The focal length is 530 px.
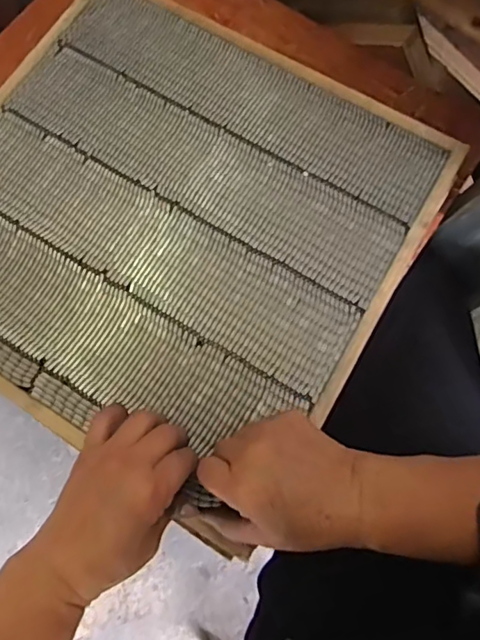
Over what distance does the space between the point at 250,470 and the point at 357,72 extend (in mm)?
442

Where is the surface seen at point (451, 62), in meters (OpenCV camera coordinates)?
(0.300, -0.374, 0.786)

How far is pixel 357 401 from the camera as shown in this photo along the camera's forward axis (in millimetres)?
610

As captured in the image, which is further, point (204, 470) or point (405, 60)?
point (405, 60)

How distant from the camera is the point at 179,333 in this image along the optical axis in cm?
43.4

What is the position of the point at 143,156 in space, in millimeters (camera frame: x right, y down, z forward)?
(-89, -149, 467)

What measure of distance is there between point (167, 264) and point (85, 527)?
21.6cm

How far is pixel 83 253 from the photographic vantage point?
17.33 inches

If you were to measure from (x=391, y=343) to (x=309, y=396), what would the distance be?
7.07 inches

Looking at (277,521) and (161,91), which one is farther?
(161,91)

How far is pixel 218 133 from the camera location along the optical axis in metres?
0.480

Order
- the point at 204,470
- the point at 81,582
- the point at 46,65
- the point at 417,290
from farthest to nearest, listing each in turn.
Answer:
the point at 417,290
the point at 46,65
the point at 204,470
the point at 81,582

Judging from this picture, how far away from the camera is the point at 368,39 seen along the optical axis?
0.570 metres

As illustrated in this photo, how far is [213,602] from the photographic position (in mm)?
926

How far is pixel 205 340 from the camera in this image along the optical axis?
1.427ft

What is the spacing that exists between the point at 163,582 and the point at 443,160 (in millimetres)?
789

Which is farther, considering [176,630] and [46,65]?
[176,630]

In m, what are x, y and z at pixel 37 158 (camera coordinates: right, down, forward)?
(-0.186, -0.147, 0.457)

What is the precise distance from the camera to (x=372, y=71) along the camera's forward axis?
56.9cm

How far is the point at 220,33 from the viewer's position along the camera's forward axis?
19.87 inches

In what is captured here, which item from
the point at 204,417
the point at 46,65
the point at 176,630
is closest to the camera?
the point at 204,417

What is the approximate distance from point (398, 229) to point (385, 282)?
5.0cm

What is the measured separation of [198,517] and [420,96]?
48.5 centimetres
